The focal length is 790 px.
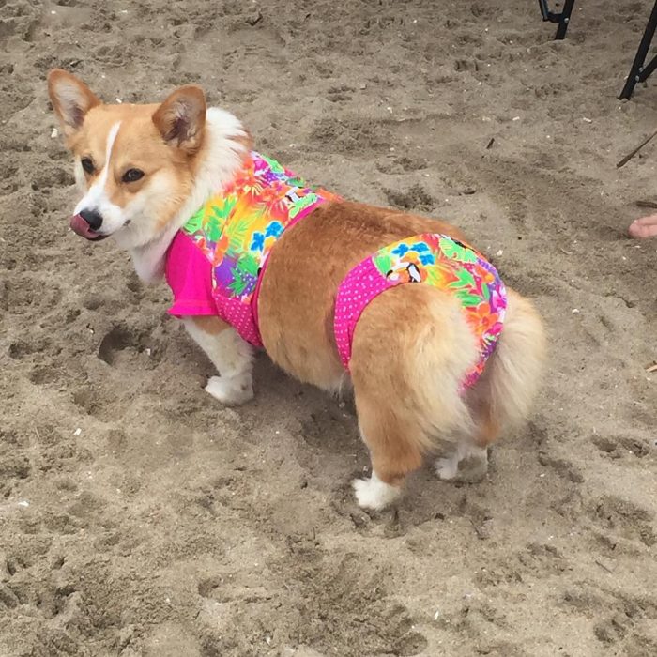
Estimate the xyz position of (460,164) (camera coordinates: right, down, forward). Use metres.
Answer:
(0.70, -0.88, 4.23)

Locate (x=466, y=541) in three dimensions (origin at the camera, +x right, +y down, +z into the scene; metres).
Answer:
(0.44, 0.68, 2.53)

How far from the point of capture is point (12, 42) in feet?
16.5

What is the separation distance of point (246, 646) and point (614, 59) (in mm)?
4409

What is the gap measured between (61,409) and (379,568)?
131cm

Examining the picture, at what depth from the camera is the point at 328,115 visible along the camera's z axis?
454 cm

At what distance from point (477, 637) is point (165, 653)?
861 mm

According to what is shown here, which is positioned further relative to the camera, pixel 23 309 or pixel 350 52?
pixel 350 52

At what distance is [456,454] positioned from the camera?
2746 mm

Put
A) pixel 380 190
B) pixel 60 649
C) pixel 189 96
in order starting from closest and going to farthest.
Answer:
pixel 60 649 < pixel 189 96 < pixel 380 190

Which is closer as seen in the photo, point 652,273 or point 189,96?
point 189,96

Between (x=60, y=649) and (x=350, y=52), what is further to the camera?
(x=350, y=52)

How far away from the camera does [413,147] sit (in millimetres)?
4371

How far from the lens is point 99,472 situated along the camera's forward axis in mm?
2691

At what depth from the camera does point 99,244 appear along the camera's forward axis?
3711 mm

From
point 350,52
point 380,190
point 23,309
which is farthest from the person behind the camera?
point 350,52

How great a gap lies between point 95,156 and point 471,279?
4.26 feet

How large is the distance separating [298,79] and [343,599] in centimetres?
345

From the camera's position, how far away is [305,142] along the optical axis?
435cm

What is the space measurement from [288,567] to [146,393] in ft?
3.17

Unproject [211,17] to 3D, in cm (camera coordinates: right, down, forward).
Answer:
(-80, -213, 543)

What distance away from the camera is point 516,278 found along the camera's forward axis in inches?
140

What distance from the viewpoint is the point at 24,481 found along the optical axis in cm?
264
